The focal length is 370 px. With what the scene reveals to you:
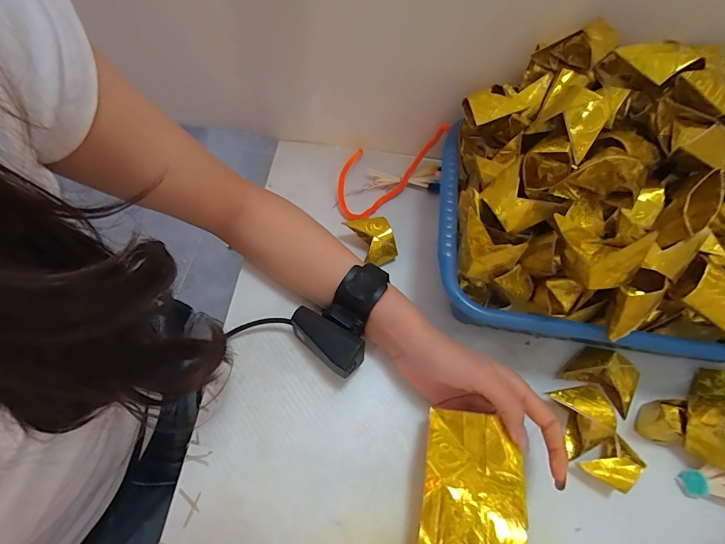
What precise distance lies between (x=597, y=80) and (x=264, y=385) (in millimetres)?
394

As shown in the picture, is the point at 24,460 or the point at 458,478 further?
the point at 458,478

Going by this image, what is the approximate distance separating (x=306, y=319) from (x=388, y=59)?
0.266 meters

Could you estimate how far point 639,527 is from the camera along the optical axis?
30.1 centimetres

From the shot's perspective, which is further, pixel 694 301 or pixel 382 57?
pixel 382 57

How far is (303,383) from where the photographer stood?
341 mm

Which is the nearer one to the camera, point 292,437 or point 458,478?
point 458,478

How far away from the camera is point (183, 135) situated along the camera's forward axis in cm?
29.3

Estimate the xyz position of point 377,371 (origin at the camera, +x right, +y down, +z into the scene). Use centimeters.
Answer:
(1.4, 9.3, 34.8)

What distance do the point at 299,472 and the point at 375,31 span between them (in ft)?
1.287

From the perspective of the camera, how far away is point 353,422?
32.7cm

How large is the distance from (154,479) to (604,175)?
532 mm

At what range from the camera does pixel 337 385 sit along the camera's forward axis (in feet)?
1.123

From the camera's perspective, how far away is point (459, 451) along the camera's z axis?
283 mm

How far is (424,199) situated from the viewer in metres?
0.454

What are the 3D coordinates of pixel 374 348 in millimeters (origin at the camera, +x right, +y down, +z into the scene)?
(11, 72, 352)

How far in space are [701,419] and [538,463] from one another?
5.40 inches

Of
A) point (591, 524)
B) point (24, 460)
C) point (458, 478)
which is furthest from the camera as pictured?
point (591, 524)

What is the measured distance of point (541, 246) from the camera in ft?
0.964

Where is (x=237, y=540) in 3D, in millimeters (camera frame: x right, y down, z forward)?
(-95, 205, 284)

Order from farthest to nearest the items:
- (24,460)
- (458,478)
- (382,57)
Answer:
(382,57), (458,478), (24,460)

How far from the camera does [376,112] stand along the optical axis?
44.6 cm

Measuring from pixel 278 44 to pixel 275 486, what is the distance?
45.1cm
